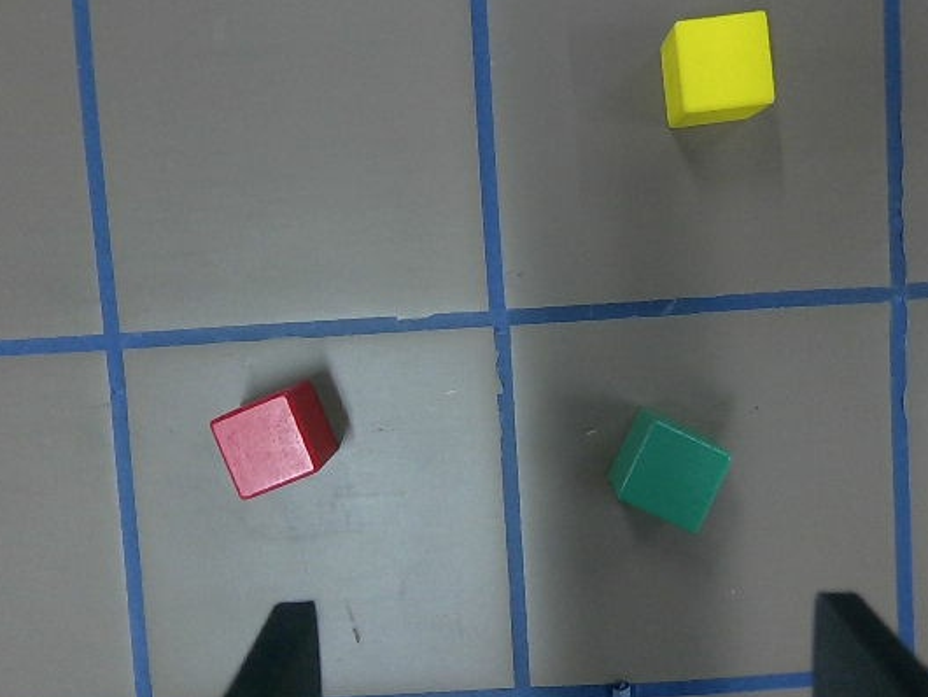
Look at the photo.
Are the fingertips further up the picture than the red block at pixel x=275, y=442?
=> no
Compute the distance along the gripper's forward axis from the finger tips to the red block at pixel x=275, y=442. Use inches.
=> 11.4 in
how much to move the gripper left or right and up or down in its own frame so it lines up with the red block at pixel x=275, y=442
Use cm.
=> 13.6 cm to the left; 4.0 cm down
